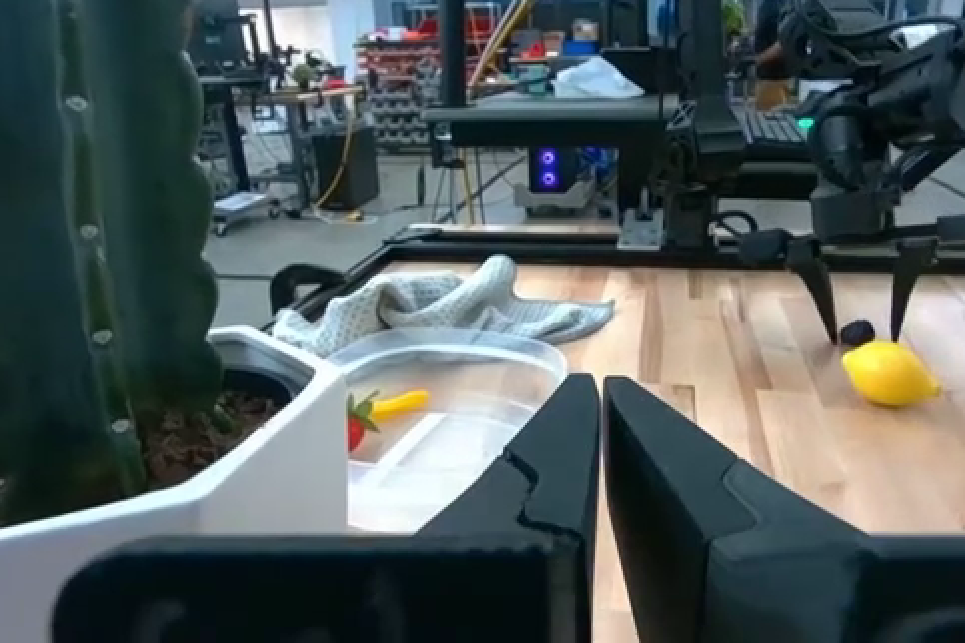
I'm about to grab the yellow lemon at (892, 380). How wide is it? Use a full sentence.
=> The physical width of the yellow lemon at (892, 380) comes out to 4.9 centimeters.
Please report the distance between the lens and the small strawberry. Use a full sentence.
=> The distance from the camera to the small strawberry is 46.4 centimeters.
